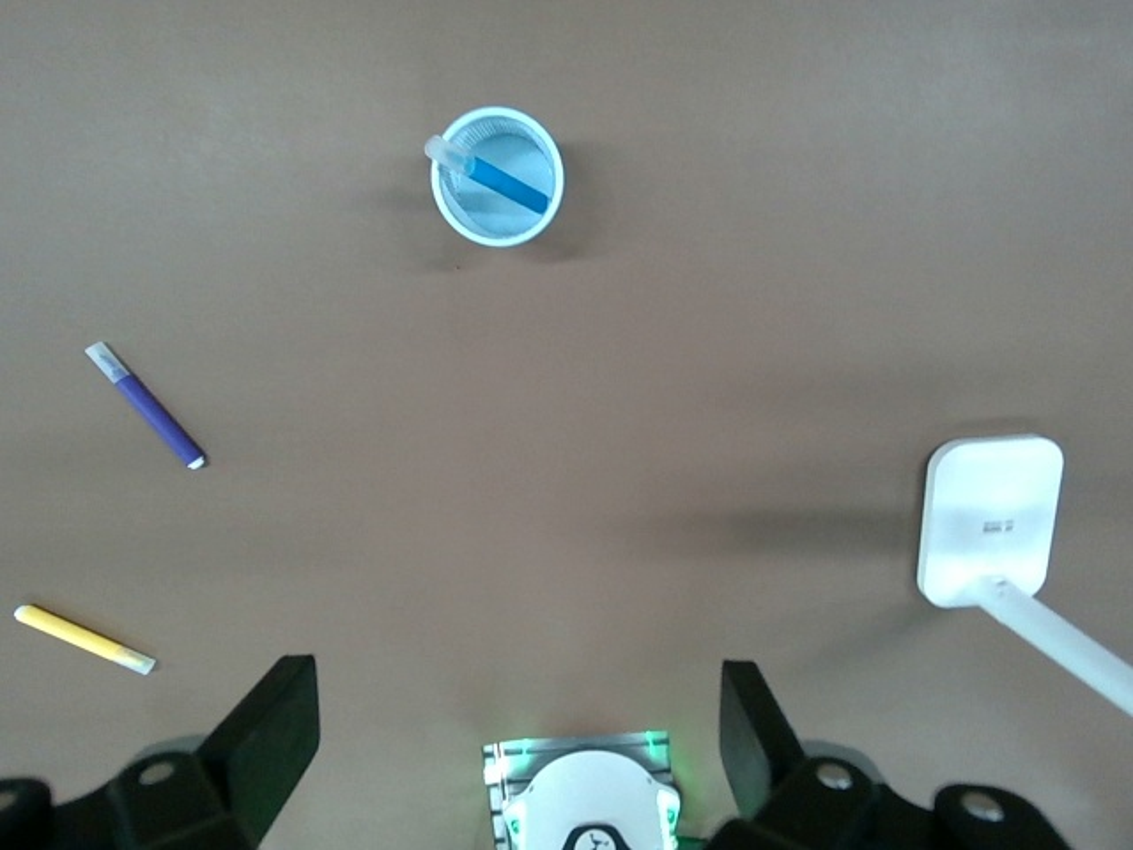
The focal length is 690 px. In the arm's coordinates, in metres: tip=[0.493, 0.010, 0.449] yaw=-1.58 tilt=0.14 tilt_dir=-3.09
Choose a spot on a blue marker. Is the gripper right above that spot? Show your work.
Blue marker: pixel (503, 179)
Spot straight below the gripper: (548, 362)
Offset right in the picture ≈ -0.030 m
Offset up in the picture ≈ 0.147 m
Picture right, in the arm's axes = (cos(yaw), sin(yaw)) = (cos(-1.58), sin(-1.58)) = (-0.009, -1.000)
Picture up, in the arm's axes = (-sin(yaw), cos(yaw)) = (1.000, -0.009)
Move = offset right × picture right + offset up × picture up = -0.030 × (-0.009, -1.000) + 0.147 × (1.000, -0.009) = (0.147, 0.029) m
Goal = tip + move = (0.493, 0.010) + (0.147, 0.029) = (0.640, 0.039) m
Distance to move = √(0.147² + 0.029²) = 0.150 m
Lined up (within 0.02 m)? 0.150 ≥ 0.02, so no
